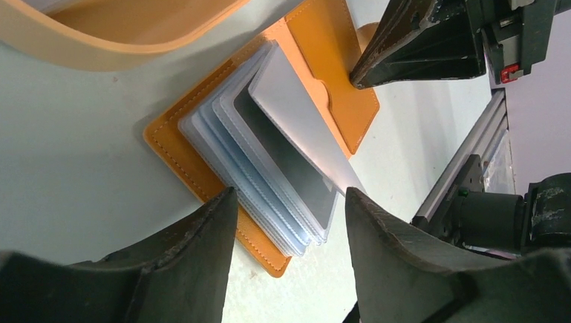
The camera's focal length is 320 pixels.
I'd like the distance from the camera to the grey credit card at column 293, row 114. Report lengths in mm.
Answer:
151
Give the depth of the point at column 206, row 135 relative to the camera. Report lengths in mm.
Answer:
135
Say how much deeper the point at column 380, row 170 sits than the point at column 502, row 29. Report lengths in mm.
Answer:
124
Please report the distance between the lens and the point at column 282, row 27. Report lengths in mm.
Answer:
175
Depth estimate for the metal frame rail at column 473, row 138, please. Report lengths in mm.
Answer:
426
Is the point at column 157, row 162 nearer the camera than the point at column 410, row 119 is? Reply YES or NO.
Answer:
YES
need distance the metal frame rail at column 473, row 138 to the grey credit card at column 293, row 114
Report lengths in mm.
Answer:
373
